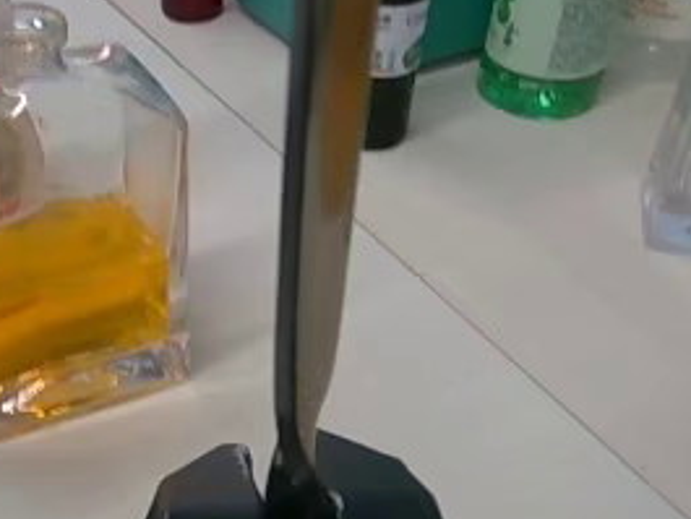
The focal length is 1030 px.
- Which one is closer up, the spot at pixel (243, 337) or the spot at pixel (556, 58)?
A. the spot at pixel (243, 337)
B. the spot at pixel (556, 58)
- A. the spot at pixel (243, 337)
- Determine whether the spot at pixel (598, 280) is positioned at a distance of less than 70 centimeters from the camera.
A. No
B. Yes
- B. Yes
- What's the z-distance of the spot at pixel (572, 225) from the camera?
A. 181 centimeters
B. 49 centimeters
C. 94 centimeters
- B. 49 centimeters
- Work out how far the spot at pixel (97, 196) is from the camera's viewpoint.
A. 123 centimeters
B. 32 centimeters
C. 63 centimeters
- B. 32 centimeters
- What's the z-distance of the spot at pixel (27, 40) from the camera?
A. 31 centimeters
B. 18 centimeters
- A. 31 centimeters
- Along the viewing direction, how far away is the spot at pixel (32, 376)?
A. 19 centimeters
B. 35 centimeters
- B. 35 centimeters
